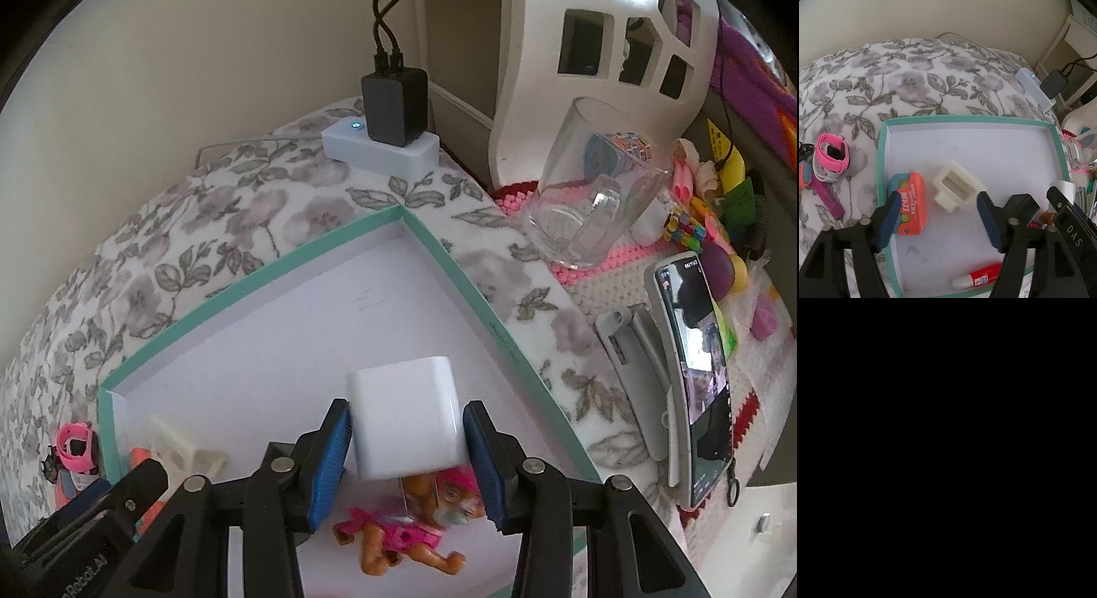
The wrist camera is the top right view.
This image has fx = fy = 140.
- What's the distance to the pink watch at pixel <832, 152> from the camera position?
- 5.5 in.
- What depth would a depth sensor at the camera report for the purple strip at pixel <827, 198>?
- 5.1 in.
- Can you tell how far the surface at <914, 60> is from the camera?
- 9.9 in.
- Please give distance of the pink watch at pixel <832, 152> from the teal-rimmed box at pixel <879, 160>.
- 3.0 in.
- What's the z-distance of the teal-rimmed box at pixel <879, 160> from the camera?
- 5.7 in.
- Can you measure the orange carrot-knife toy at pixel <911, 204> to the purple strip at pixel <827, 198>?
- 4.9 in.
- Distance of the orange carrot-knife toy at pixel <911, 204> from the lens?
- 5.3 in.
